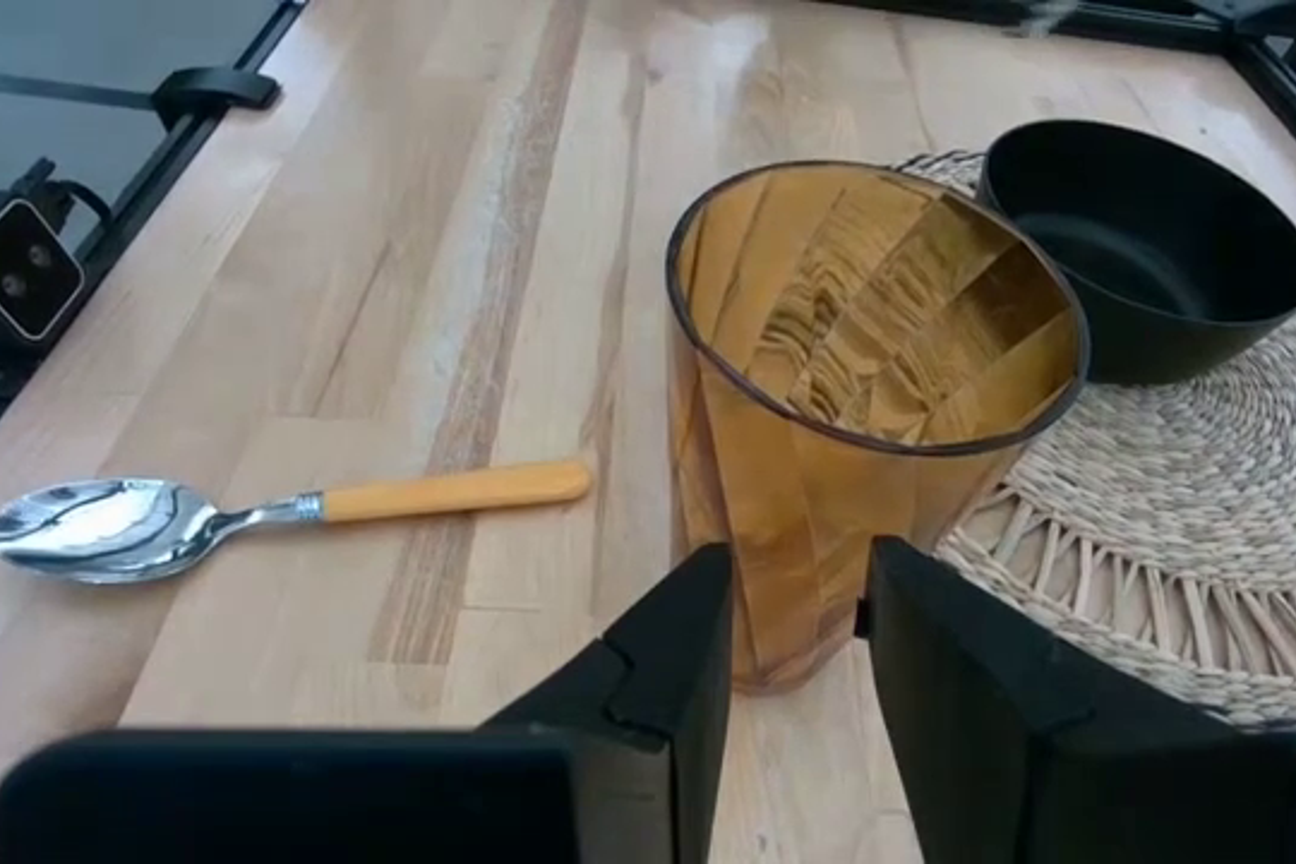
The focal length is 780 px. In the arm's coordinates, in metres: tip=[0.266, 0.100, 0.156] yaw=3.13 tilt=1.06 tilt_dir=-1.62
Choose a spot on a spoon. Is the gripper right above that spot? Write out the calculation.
Spoon: at (102, 531)
Going straight down, the gripper lands at: (711, 840)
Gap right in the picture ≈ -0.200 m
Gap up in the picture ≈ 0.079 m
Picture right, in the arm's axes = (cos(yaw), sin(yaw)) = (cos(3.13), sin(3.13)) = (-1.000, 0.012)
Picture up, in the arm's axes = (-sin(yaw), cos(yaw)) = (-0.012, -1.000)
Move = gap right · picture right + gap up · picture up = -0.200 · (-1.000, 0.012) + 0.079 · (-0.012, -1.000) = (0.199, -0.081) m
Target = tip + move = (0.266, 0.100) + (0.199, -0.081) = (0.465, 0.019) m
Length of the move = √(0.199² + (-0.081)²) = 0.215 m
Lined up (within 0.02 m)? 0.215 ≥ 0.02, so no
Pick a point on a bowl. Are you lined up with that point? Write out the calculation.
Bowl: at (1174, 243)
Going straight down, the gripper lands at: (711, 840)
Gap right in the picture ≈ 0.252 m
Gap up in the picture ≈ 0.297 m
Picture right, in the arm's axes = (cos(yaw), sin(yaw)) = (cos(3.13), sin(3.13)) = (-1.000, 0.012)
Picture up, in the arm's axes = (-sin(yaw), cos(yaw)) = (-0.012, -1.000)
Move = gap right · picture right + gap up · picture up = 0.252 · (-1.000, 0.012) + 0.297 · (-0.012, -1.000) = (-0.256, -0.294) m
Target = tip + move = (0.266, 0.100) + (-0.256, -0.294) = (0.010, -0.194) m
Length of the move = √((-0.256)² + (-0.294)²) = 0.390 m
Lined up (within 0.02 m)? 0.390 ≥ 0.02, so no
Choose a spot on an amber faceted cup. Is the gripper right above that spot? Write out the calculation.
Amber faceted cup: at (882, 339)
Going straight down, the gripper lands at: (711, 840)
Gap right in the picture ≈ 0.040 m
Gap up in the picture ≈ 0.104 m
Picture right, in the arm's axes = (cos(yaw), sin(yaw)) = (cos(3.13), sin(3.13)) = (-1.000, 0.012)
Picture up, in the arm's axes = (-sin(yaw), cos(yaw)) = (-0.012, -1.000)
Move = gap right · picture right + gap up · picture up = 0.040 · (-1.000, 0.012) + 0.104 · (-0.012, -1.000) = (-0.041, -0.104) m
Target = tip + move = (0.266, 0.100) + (-0.041, -0.104) = (0.225, -0.004) m
Length of the move = √((-0.041)² + (-0.104)²) = 0.112 m
Lined up (within 0.02 m)? 0.112 ≥ 0.02, so no
